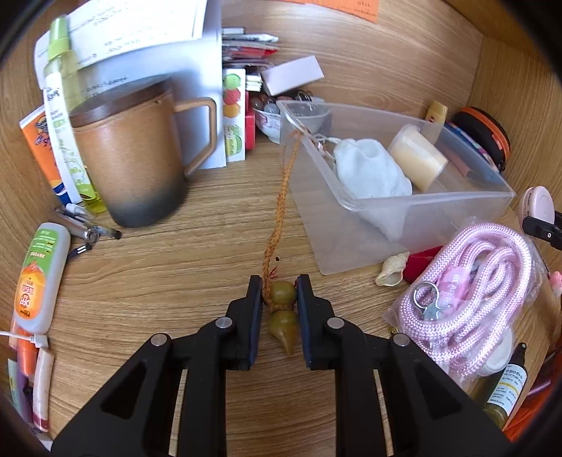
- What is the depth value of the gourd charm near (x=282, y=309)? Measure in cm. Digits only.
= 11.3
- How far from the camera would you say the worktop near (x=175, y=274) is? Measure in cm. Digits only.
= 14.1
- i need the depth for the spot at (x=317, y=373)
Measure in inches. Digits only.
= 4.1
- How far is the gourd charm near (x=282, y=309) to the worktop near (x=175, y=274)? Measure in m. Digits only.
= 0.083
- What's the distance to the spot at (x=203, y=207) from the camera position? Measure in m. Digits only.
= 0.189
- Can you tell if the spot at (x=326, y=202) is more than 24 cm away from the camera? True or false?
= false
